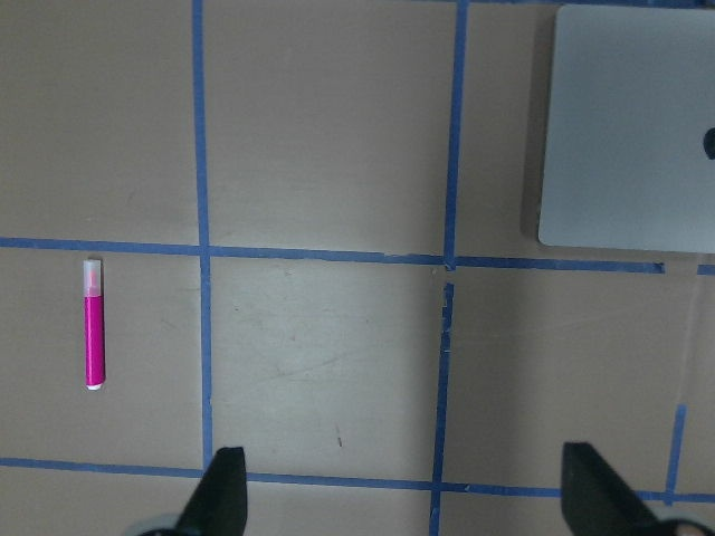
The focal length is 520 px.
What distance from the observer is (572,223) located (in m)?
0.483

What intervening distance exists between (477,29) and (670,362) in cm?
37.2

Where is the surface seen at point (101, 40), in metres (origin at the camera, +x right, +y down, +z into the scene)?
(-0.240, -0.213, 0.479)

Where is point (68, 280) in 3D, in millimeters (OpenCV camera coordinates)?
(-292, 11, 518)

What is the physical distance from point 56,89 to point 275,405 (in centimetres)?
37.2

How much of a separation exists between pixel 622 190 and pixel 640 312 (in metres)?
0.123

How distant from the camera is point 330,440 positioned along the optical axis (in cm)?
53.8

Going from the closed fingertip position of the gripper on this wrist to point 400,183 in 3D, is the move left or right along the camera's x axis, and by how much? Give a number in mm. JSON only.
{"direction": "right", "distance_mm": 26}

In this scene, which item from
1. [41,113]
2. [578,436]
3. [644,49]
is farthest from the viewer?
[578,436]

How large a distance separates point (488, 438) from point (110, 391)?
0.394 metres

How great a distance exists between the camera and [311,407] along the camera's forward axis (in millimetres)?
532

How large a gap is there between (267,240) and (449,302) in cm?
18.8

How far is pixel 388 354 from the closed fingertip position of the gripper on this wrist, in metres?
0.362

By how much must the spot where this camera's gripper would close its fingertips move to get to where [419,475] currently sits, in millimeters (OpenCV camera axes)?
(49, 157, 381)

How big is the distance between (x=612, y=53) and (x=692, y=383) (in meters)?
0.330

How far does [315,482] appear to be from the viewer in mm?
546

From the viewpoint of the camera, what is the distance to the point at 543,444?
532mm

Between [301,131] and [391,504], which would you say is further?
[391,504]

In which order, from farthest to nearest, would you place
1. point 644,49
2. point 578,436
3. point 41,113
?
point 578,436 > point 41,113 > point 644,49

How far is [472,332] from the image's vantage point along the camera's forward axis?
0.514 metres

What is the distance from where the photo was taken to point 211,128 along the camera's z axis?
48.9 centimetres

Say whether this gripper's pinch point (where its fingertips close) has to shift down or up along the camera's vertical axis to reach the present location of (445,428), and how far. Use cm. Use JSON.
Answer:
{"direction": "down", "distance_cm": 10.5}

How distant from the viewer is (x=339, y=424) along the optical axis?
535 millimetres

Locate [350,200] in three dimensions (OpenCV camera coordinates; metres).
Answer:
(-0.010, -0.067, 0.496)

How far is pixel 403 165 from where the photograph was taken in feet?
1.606

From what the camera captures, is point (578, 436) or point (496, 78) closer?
point (496, 78)
